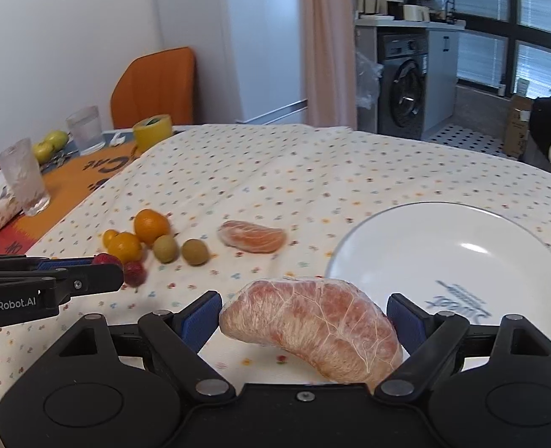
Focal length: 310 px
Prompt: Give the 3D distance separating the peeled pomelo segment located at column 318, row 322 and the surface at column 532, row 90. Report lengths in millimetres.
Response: 2800 mm

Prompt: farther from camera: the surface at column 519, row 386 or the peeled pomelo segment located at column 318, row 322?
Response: The peeled pomelo segment located at column 318, row 322

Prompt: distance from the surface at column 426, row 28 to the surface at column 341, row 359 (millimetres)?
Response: 2157 mm

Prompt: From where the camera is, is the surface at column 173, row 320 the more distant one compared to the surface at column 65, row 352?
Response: Yes

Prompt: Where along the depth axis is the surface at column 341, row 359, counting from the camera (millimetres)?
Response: 108 mm

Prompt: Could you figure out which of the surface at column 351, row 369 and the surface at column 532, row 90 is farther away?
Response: The surface at column 532, row 90

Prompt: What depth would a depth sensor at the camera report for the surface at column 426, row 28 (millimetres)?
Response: 1562 mm

